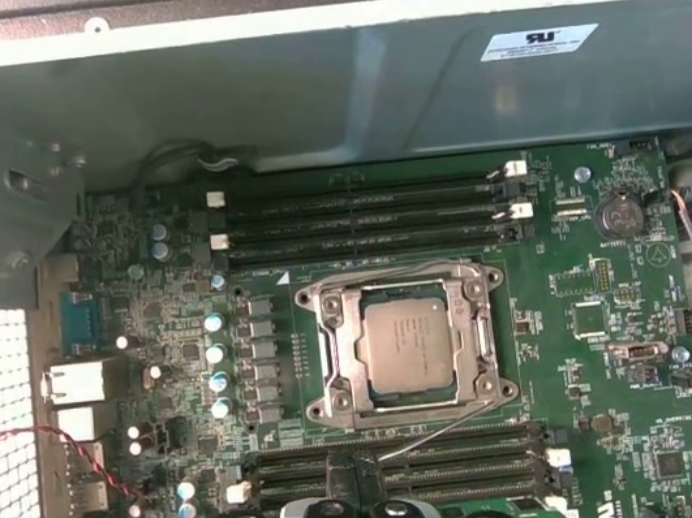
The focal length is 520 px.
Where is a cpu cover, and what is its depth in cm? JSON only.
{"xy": [336, 342], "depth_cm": 24.8}
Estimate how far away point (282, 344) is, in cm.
25.2
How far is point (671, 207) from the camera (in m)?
0.259
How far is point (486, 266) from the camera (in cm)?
25.5
